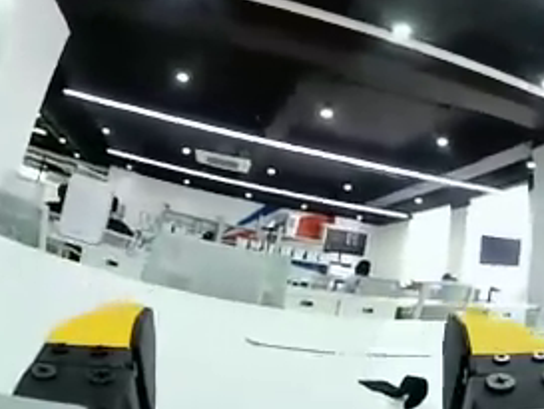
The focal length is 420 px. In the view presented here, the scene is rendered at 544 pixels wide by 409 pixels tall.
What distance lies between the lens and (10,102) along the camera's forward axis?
264.9 centimetres

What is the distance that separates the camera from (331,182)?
17.237 feet

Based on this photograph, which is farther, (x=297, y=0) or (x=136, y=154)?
(x=136, y=154)

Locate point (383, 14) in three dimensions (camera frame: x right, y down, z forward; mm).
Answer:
(842, -1393, 2833)

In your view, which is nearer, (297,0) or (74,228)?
(74,228)

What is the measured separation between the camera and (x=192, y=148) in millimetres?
5237

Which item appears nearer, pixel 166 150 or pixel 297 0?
pixel 297 0

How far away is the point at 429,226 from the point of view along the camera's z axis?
5.55m

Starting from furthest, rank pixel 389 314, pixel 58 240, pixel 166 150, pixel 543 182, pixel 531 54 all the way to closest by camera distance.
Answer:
1. pixel 166 150
2. pixel 543 182
3. pixel 531 54
4. pixel 389 314
5. pixel 58 240

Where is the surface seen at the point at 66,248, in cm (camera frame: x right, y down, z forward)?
(-122.1, 31.4, 231.4)

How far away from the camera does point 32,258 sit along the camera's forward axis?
849 mm

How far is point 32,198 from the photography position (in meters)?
2.33

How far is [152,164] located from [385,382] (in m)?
4.93

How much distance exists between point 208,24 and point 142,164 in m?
2.32

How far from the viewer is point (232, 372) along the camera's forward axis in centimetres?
39.9

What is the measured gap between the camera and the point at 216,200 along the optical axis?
5.15 m

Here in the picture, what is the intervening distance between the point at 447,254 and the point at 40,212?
4929 millimetres

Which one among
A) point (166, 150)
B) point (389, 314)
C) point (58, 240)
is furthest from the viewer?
point (166, 150)

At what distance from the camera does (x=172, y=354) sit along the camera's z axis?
419 mm

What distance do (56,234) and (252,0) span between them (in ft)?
6.76

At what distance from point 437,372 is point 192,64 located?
3907mm

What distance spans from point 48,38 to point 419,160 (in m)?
4.50

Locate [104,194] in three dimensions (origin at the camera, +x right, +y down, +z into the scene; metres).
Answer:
(-1.016, -0.026, 2.429)
